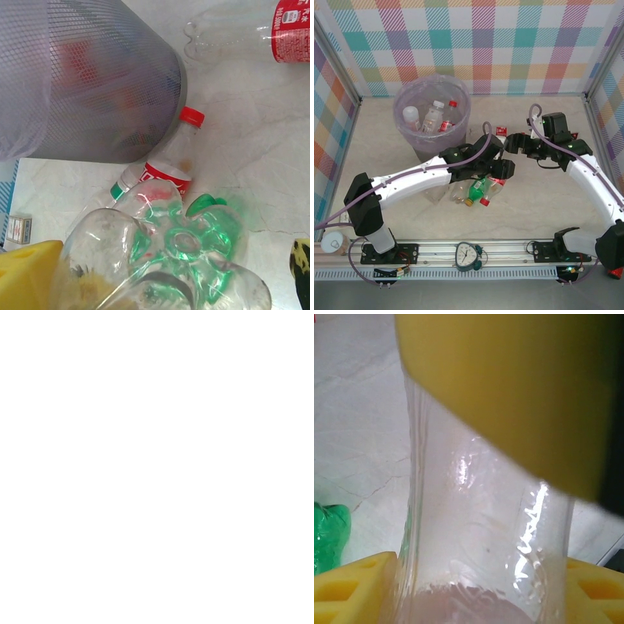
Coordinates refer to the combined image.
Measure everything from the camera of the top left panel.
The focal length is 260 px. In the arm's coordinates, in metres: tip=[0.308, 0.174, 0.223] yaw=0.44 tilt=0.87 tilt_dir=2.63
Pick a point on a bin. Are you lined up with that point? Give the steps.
Bin: pixel (87, 78)
Where the gripper would land if lowered straight down: (295, 225)
Gap right in the image ≈ -0.150 m
Gap up in the image ≈ 0.149 m
Image right, in the arm's axes = (cos(yaw), sin(yaw)) = (cos(0.44), sin(0.44)) = (0.905, 0.426)
Image up, in the arm's axes = (-sin(yaw), cos(yaw)) = (-0.426, 0.905)
Move = gap right * image right + gap up * image up = -0.150 * (0.905, 0.426) + 0.149 * (-0.426, 0.905) = (-0.199, 0.071) m
Goal = tip + move = (0.308, 0.174) + (-0.199, 0.071) = (0.109, 0.245) m
Length of the move = sqrt((-0.199)^2 + 0.071^2) = 0.211 m
Lined up (within 0.02 m)? 0.211 >= 0.02, so no
